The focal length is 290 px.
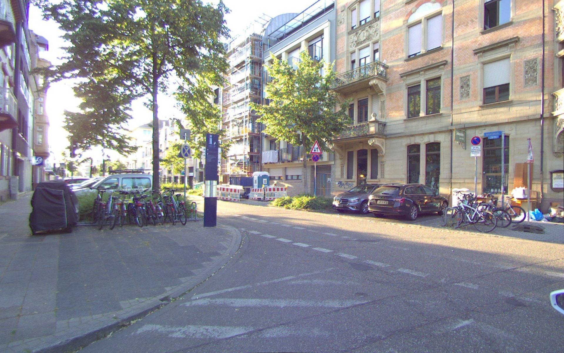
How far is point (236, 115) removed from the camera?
32523 mm

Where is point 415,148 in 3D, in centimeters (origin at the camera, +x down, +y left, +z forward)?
(-218, -986, 2171)

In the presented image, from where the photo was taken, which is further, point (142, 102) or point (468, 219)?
point (142, 102)

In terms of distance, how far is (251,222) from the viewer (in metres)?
10.2

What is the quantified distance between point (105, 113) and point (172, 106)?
12.0ft

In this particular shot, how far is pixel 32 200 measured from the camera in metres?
6.69

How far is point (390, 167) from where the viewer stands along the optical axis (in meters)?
19.4

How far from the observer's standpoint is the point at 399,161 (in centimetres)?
1892

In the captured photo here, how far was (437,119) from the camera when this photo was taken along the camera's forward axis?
56.1 feet

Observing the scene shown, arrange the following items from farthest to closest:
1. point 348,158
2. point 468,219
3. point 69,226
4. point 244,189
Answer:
1. point 244,189
2. point 348,158
3. point 468,219
4. point 69,226

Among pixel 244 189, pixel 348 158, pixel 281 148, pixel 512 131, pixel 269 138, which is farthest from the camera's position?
pixel 269 138

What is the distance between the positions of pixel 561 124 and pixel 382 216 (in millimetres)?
8561

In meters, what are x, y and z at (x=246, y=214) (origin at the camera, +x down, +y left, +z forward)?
(1.48, 1.64, 12.51)

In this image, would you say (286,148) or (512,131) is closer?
(512,131)

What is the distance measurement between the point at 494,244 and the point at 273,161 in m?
23.5

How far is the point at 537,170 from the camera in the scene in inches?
524

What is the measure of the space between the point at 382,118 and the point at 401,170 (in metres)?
3.77

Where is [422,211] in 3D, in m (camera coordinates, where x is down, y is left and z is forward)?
(1.54, -6.68, 13.97)

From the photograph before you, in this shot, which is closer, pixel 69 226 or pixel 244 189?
pixel 69 226

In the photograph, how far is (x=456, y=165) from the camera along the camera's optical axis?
16046mm

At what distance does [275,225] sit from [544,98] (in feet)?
44.8

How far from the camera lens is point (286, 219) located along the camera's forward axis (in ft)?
35.8

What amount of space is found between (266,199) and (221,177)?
1911 cm
